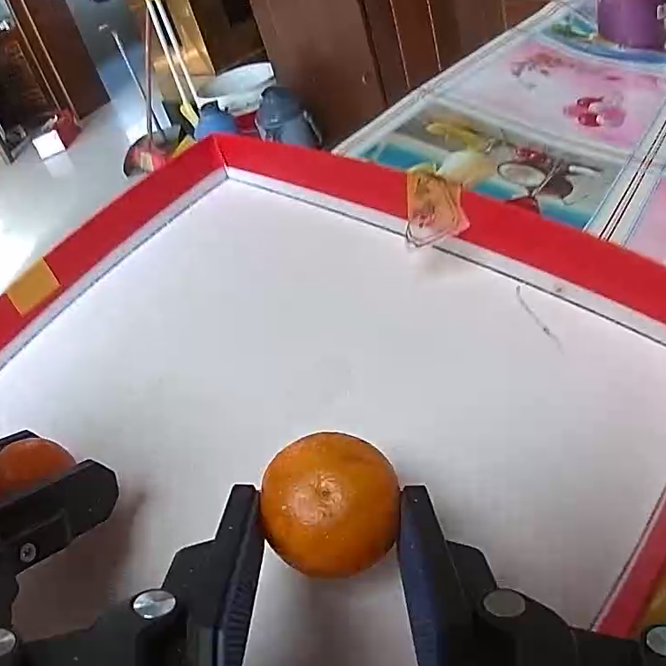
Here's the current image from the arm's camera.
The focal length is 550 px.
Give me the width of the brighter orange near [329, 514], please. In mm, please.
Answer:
30 millimeters.
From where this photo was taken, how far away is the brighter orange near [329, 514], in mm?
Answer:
110 millimeters.
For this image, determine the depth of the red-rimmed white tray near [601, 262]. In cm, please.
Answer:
16.5 centimeters.
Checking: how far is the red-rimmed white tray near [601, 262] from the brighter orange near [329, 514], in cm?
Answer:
12.5 centimeters.
